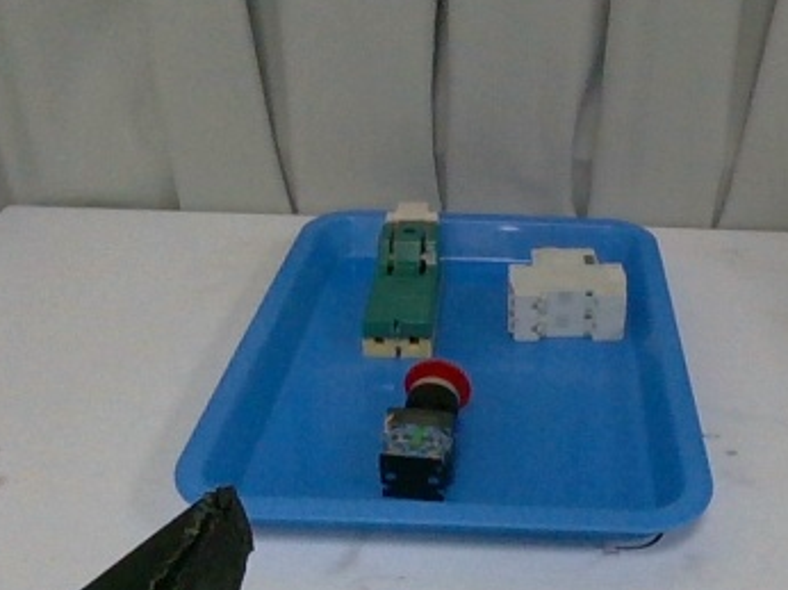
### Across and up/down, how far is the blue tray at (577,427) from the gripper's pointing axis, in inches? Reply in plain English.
To line the gripper up with the blue tray at (577,427) in its own frame, it should move 1.0 inches to the right and 10.0 inches down.

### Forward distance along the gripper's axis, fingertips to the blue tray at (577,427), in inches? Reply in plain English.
In the pointing direction, the distance still to close between the jaws and the blue tray at (577,427) is 13.6 inches.

